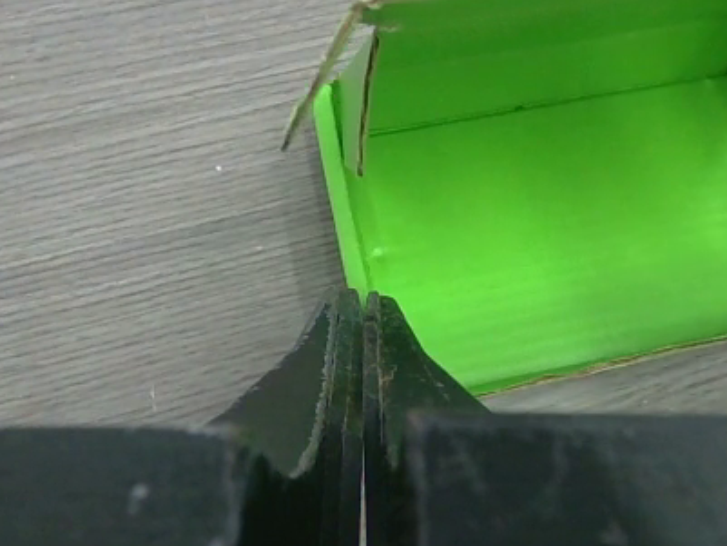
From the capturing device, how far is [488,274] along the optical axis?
18.5cm

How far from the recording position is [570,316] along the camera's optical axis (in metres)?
0.183

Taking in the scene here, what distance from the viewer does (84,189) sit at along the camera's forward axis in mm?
186

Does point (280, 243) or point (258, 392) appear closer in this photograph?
point (258, 392)

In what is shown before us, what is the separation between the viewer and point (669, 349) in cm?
18.3

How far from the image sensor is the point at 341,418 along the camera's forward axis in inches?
3.41

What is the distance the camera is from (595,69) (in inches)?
7.28

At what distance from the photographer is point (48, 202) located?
0.184 metres

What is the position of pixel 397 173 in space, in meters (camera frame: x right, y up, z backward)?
(0.009, 0.027, -0.193)

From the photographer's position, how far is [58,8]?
204 mm

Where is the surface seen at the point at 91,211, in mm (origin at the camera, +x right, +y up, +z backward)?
(-70, 16, -184)

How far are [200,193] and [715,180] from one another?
0.143 meters

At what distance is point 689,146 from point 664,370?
0.066 m

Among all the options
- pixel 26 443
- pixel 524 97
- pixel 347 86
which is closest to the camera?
pixel 26 443

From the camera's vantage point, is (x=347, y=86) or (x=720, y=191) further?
(x=720, y=191)

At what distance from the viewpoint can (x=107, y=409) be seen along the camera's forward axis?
0.168 m

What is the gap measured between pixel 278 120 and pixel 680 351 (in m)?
0.124

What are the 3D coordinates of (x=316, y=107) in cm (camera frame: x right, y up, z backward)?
(-1.2, 4.2, -17.9)

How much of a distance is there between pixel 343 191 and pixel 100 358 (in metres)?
0.070

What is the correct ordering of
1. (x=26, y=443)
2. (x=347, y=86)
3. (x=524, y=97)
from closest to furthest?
(x=26, y=443)
(x=347, y=86)
(x=524, y=97)

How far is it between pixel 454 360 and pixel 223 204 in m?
0.072

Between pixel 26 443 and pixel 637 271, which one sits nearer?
pixel 26 443

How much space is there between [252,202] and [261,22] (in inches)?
2.33
